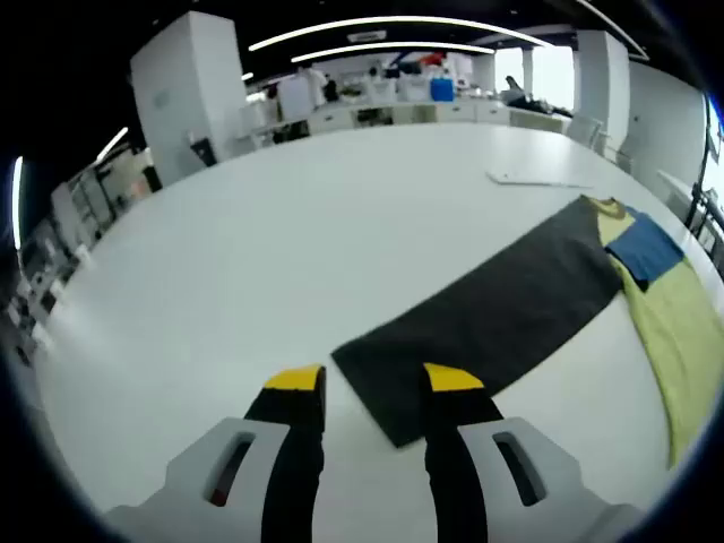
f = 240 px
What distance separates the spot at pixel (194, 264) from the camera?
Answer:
11.4 inches
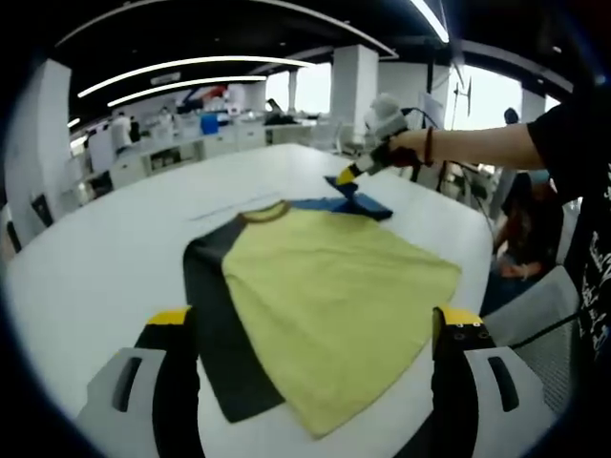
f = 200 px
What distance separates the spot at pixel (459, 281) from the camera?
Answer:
11.8 inches
